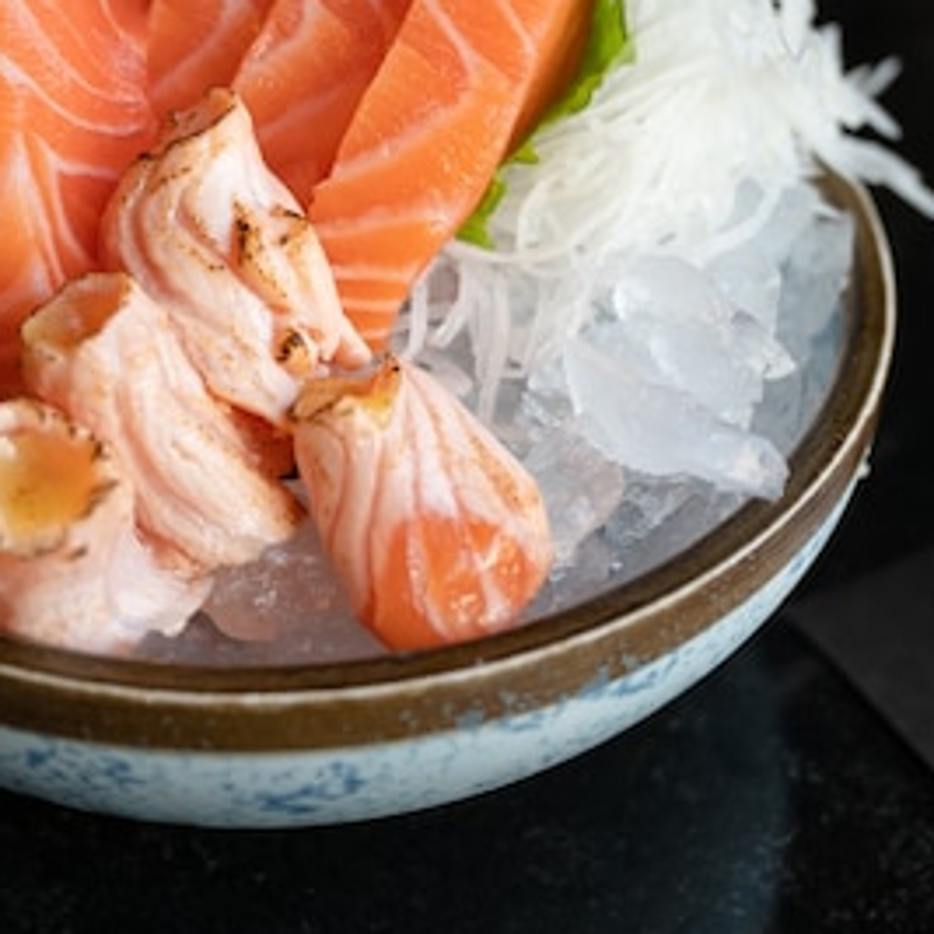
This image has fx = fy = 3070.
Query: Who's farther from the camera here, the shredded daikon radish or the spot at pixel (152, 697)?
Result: Of the shredded daikon radish and the spot at pixel (152, 697), the more distant from the viewpoint is the shredded daikon radish.
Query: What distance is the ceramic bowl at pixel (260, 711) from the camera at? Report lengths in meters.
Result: The distance from the camera to the ceramic bowl at pixel (260, 711) is 0.343m.
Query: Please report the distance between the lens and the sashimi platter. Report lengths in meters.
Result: From the lens, the sashimi platter is about 0.363m away.
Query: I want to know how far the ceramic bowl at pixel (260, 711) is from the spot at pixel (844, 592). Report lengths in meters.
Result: The direct distance between the ceramic bowl at pixel (260, 711) and the spot at pixel (844, 592) works out to 0.122m.
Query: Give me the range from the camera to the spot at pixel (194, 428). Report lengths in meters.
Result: The depth of the spot at pixel (194, 428) is 0.357m.
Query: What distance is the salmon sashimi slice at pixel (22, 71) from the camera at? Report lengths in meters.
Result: Judging by eye, the salmon sashimi slice at pixel (22, 71) is 0.385m from the camera.
